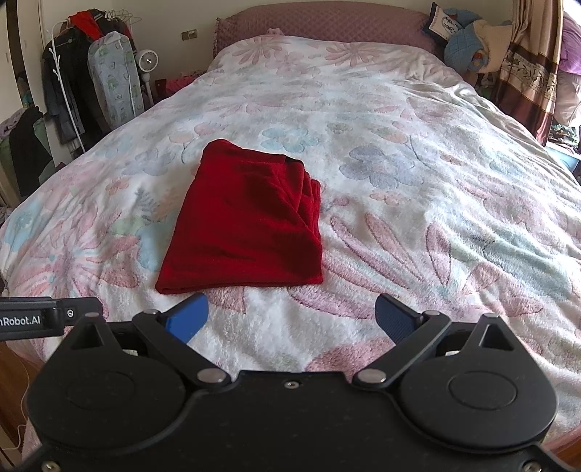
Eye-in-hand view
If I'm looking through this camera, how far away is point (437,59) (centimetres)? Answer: Depth: 131.7 cm.
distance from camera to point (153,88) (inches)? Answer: Maybe 83.0 in.
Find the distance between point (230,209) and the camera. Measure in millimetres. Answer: 395 mm or so.
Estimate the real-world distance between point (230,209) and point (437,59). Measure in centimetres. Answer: approx 178.6 cm
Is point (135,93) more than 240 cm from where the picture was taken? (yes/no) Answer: no
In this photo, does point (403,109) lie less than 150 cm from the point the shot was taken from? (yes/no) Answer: yes
